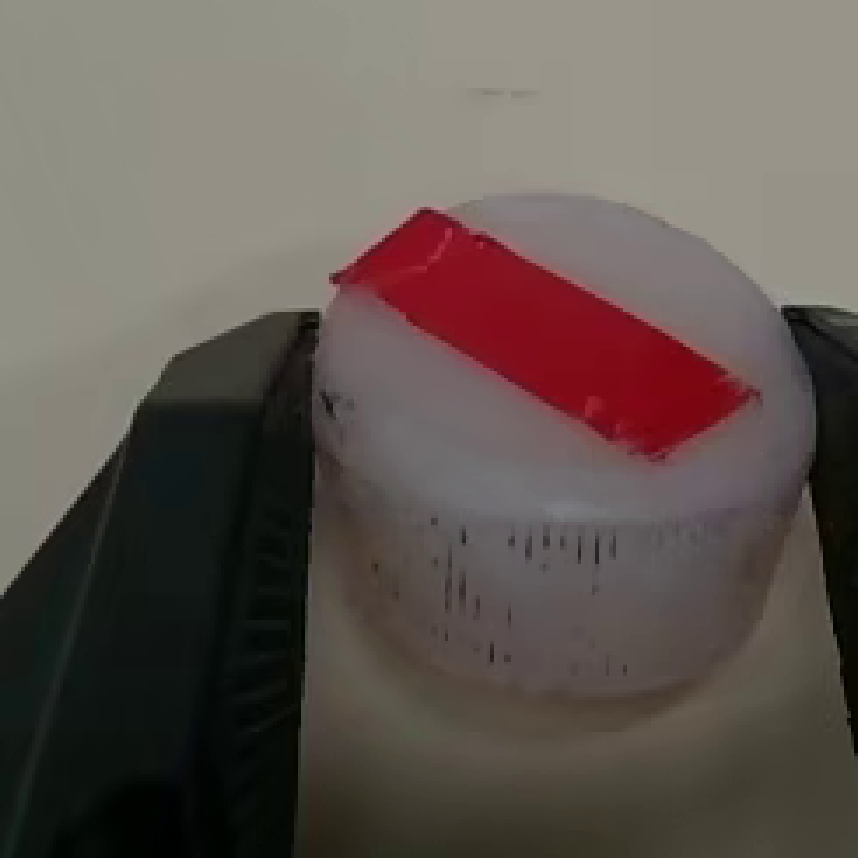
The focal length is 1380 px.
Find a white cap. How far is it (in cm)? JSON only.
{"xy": [551, 439], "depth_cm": 8.6}
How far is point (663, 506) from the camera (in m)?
0.082
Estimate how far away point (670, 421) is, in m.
0.086
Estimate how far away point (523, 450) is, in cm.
8.5
